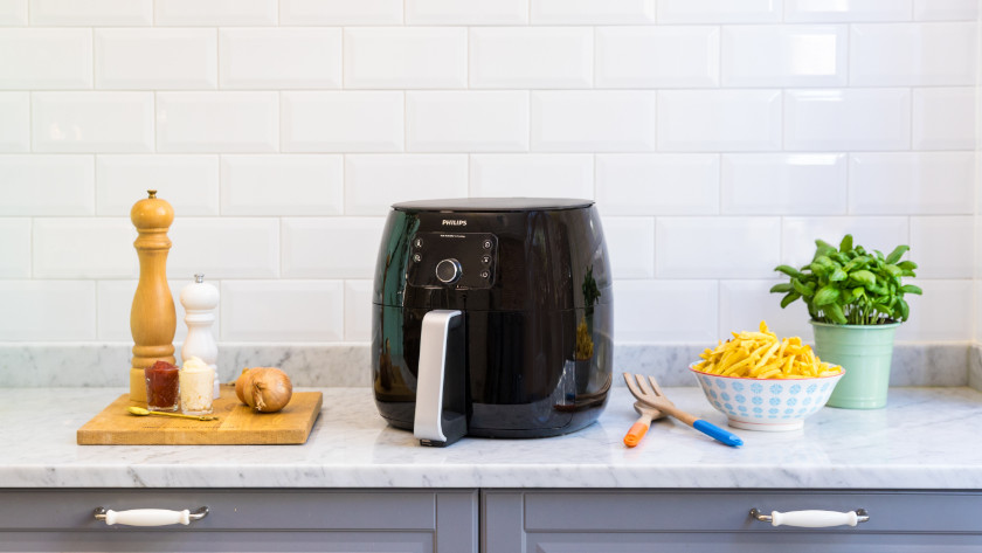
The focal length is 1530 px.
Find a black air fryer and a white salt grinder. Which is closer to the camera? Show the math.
Black air fryer: at (491, 317), depth ~ 197.7 cm
White salt grinder: at (200, 323), depth ~ 221.9 cm
Comparison: 197.7 < 221.9
Closer: black air fryer
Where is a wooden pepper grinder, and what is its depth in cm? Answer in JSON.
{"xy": [151, 291], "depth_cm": 220.4}
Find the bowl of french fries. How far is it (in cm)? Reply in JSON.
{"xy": [765, 380], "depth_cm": 203.1}
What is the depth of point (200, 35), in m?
2.383
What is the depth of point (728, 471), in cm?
190.0
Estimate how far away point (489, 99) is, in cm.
238.2
